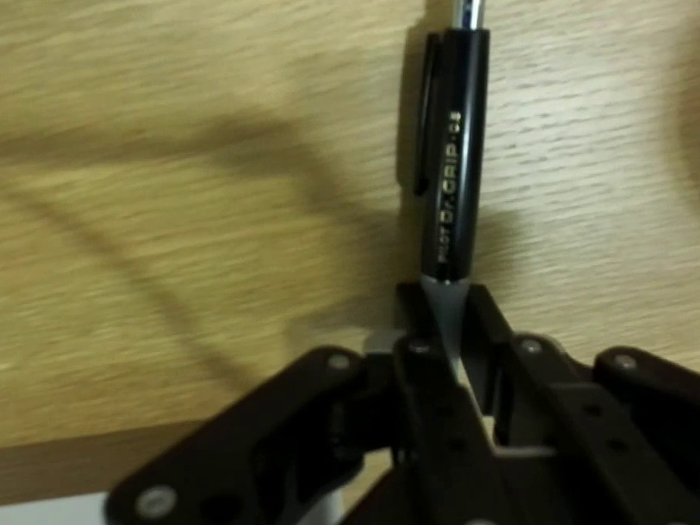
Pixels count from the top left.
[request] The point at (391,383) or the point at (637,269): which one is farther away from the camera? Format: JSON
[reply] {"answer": "point at (637,269)"}
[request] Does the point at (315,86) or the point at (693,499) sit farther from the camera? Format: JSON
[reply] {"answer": "point at (315,86)"}
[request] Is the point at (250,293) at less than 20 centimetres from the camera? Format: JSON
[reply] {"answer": true}
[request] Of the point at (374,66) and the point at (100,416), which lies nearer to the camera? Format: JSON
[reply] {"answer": "point at (374,66)"}
